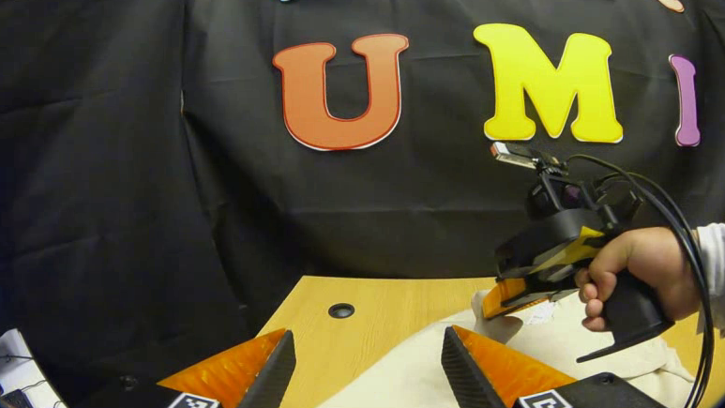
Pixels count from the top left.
Is the spot at (492, 252) at less than 420 mm from the camera?

No.

Can you estimate how far the spot at (397, 188) is from the spot at (492, 252) in millimetres? Leave out the unit.

266

what depth is the spot at (121, 229) at
Measure in millimetres. Leave out the unit.

546

In this photo, does the spot at (262, 100) lie less than 400 mm from the point the shot was taken from?

No.

From where this photo was taken, how far away is the spot at (188, 68) in millimetres? Leave out the unit.

618

What's the depth of the spot at (273, 128) in this frame in millimetres? Leave out the unit.

651

